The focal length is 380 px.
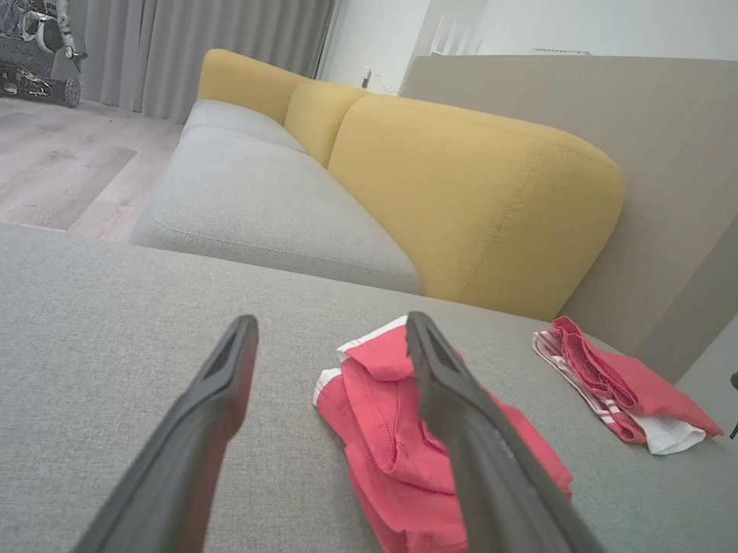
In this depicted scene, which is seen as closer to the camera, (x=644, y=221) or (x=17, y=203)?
(x=644, y=221)

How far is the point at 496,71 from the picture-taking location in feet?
4.21

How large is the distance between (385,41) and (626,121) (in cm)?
166.0

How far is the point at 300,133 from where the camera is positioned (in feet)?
7.14

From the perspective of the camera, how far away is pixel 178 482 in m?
0.06

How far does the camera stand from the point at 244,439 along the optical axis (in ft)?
0.77

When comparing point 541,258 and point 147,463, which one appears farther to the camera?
point 541,258

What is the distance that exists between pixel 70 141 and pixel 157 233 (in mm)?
1868

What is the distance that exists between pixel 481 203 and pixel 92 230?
1.16 meters

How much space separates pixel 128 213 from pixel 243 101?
1632 millimetres

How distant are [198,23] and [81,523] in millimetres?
3819

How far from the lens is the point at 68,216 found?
1134 mm

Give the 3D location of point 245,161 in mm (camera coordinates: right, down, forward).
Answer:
(-336, -314, 1008)

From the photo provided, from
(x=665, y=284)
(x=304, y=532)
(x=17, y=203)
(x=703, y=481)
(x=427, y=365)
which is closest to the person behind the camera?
(x=427, y=365)

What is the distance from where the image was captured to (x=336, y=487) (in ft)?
0.76

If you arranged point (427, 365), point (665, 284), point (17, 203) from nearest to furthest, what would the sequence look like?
1. point (427, 365)
2. point (665, 284)
3. point (17, 203)

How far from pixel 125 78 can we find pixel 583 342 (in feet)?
12.54

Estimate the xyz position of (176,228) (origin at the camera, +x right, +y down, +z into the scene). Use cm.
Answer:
(-31.4, -7.9, 58.8)

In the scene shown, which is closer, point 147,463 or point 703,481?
point 147,463

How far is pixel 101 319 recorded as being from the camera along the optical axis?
28.1 centimetres

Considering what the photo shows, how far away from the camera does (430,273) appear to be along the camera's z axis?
0.86 metres

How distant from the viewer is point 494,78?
1.29 meters

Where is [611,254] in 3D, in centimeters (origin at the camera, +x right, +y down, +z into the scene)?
(51.5, -4.6, 84.9)
